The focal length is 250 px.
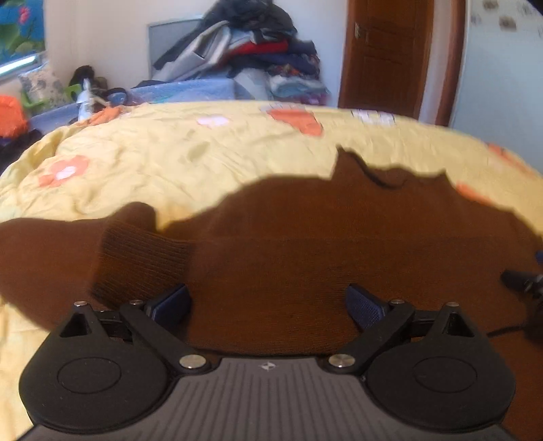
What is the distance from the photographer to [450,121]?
104.3 centimetres

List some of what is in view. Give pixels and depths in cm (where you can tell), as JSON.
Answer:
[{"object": "small brown knit sweater", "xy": [305, 237]}, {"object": "ribbed cuff", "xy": [142, 260], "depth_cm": 15.3}, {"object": "yellow flowered quilt", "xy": [152, 163], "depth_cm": 28.4}]

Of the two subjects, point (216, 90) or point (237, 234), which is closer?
point (237, 234)

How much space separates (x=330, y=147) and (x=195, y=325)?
294 millimetres

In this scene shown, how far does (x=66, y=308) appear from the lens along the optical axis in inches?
4.86

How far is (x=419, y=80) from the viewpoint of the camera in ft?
5.45

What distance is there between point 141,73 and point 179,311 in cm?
241.5

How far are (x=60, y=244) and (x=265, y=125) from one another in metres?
0.34

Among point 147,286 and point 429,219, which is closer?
point 147,286

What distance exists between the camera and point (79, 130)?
39.8 cm

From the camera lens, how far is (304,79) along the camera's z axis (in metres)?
1.58

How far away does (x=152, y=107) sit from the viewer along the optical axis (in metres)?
0.50

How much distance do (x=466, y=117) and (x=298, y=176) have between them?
1.26 metres

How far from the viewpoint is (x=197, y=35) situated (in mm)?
1295

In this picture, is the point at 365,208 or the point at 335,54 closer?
the point at 365,208

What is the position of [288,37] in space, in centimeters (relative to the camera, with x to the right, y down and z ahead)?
(13.0, -126.4, 135.9)

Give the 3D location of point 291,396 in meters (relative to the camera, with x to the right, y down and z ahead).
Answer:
(0.005, 0.038, 0.047)

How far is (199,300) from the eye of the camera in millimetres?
147
